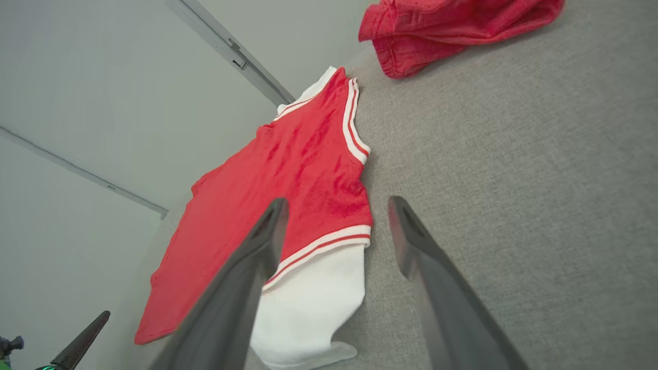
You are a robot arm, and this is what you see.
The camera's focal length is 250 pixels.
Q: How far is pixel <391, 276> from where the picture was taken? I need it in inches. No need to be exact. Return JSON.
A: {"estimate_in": 7}
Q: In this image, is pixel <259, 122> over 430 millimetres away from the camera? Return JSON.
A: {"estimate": true}
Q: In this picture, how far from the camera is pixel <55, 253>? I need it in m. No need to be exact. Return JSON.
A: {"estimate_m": 0.98}
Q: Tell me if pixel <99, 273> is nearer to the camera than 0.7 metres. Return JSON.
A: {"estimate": false}
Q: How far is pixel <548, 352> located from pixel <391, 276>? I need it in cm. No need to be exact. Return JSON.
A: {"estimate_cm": 8}
